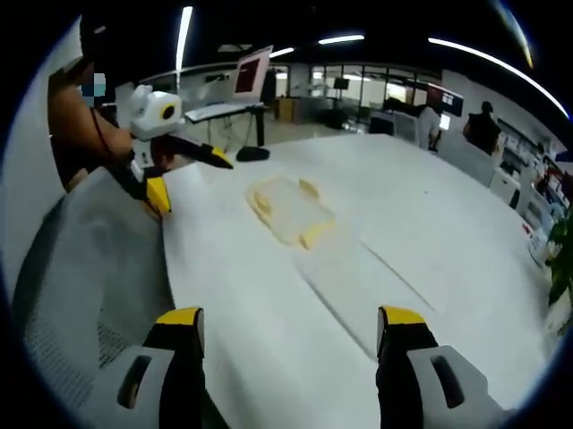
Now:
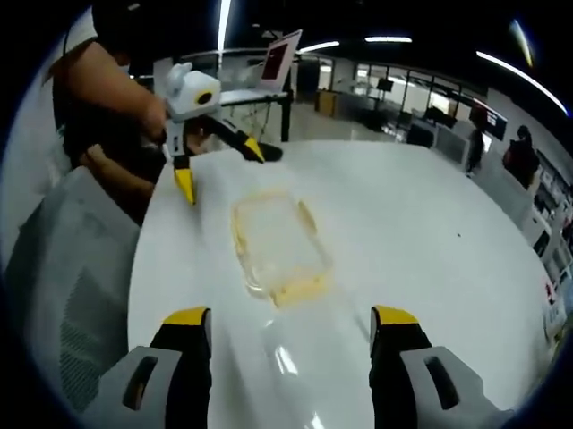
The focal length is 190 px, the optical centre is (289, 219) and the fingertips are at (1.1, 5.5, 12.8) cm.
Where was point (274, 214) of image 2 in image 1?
[280, 192]
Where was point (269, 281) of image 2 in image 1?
[295, 232]
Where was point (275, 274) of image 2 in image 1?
[297, 228]
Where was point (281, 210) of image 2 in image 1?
[285, 189]
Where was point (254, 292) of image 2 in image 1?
[285, 242]
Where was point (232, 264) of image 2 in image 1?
[260, 230]
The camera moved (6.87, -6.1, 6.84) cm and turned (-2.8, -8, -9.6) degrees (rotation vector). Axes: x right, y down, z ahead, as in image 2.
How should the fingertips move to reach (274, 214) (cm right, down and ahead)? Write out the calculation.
Same point in image 1: (280, 192)
Lens distortion: small
Corrected for the turn = (280, 192) rotated by (2.8, 8, 9.6) degrees = (312, 183)
Parallax in x = 312 − 274 = 38 px
Pixels from centre = 312 − 289 = 23 px
Depth = (focal length × move right − pixels from centre × move ahead) / parallax = (190 × 6.87 − 23 × 6.84) / 38 = (1305.3 − 157.32) / 38 = 1147.98 / 38 = 30.2 cm
Right of the camera = (x − centre x) × depth / focal length = (274 − 289) × 30.2 / 190 = -2.4 cm
Down from the camera = (y − centre y) × depth / focal length = (214 − 219) × 30.2 / 190 = -0.8 cm
Offset = (right, down, depth) − fingertips = (-2.4, -0.8, 30.2) − (1.1, 5.5, 12.8) = (-3.5, -6.3, 17.4) cm
Between the fingers? no
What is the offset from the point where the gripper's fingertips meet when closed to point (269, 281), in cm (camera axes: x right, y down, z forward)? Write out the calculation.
Same point in image 1: (295, 232)
Lens distortion: small
Corrected for the turn = (295, 232) rotated by (2.8, 8, 9.6) degrees = (320, 226)
Parallax in y = 226 − 281 = -55 px
Pixels from centre = 226 − 219 = 7 px
Depth = (focal length × move down − pixels from centre × move ahead) / parallax = (190 × (-6.1) − 7 × 6.84) / (-55) = (-1159 − 47.88) / (-55) = -1206.88 / (-55) = 21.9 cm
Right of the camera ≈ -2.4 cm
Down from the camera ≈ 7.5 cm
Offset = (right, down, depth) − fingertips = (-2.4, 7.5, 21.9) − (1.1, 5.5, 12.8) = (-3.5, 2.0, 9.1) cm
Between the fingers? no
